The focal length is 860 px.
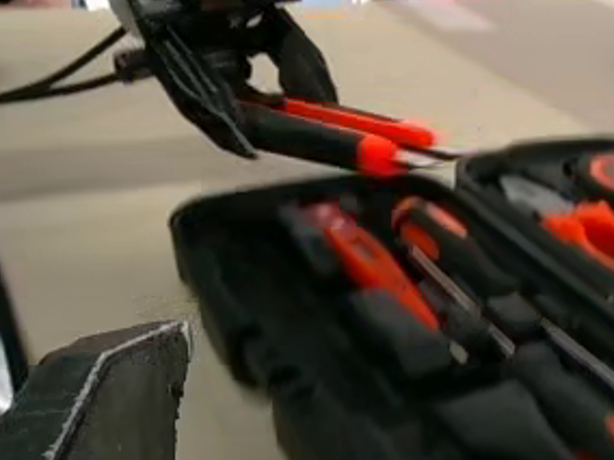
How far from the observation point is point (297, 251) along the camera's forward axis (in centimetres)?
37.1

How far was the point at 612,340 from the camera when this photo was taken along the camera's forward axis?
0.318m

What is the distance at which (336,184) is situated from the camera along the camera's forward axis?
41.4 centimetres

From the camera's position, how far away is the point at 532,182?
440 mm

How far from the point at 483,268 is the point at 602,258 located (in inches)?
2.15

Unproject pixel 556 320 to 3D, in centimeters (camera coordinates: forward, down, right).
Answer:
(32.8, 3.5, 9.9)

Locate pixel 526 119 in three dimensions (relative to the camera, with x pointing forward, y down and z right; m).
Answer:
(0.591, -0.077, 0.153)

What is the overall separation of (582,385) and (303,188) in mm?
166

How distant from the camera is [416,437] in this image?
273 millimetres

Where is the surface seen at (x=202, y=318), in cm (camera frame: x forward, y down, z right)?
(34.2, 3.5, -4.0)

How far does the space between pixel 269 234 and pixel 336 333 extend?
7.3 centimetres

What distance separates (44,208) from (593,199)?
0.269 m

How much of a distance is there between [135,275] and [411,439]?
15.8 centimetres

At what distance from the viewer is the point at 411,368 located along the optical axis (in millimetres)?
301

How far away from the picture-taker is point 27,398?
0.073 m

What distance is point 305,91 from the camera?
40.4 centimetres

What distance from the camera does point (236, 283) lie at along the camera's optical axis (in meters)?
0.358

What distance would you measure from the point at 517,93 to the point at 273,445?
0.424 metres
